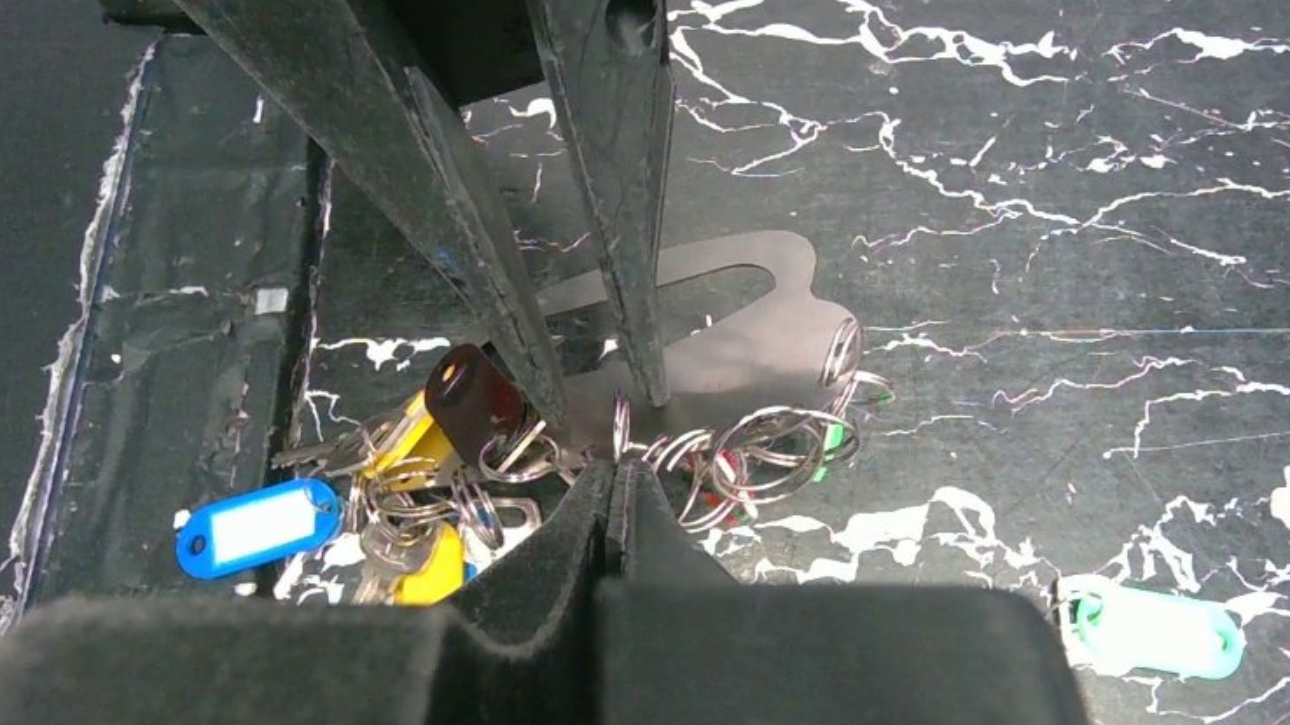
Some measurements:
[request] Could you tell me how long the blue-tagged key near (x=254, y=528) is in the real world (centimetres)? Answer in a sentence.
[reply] My estimate is 4.9 cm.
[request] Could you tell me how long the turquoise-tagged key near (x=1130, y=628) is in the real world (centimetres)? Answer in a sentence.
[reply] My estimate is 5.4 cm.
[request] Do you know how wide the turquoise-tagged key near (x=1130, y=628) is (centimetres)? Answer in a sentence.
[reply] I'd say 2.3 cm.
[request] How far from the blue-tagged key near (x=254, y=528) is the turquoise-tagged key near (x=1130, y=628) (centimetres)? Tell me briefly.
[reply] Best guess: 25.9 cm.
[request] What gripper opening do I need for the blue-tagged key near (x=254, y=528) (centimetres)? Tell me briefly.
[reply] roughly 2.1 cm
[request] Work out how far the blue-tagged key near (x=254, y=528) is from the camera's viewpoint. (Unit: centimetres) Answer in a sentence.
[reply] It's 22.1 cm away.
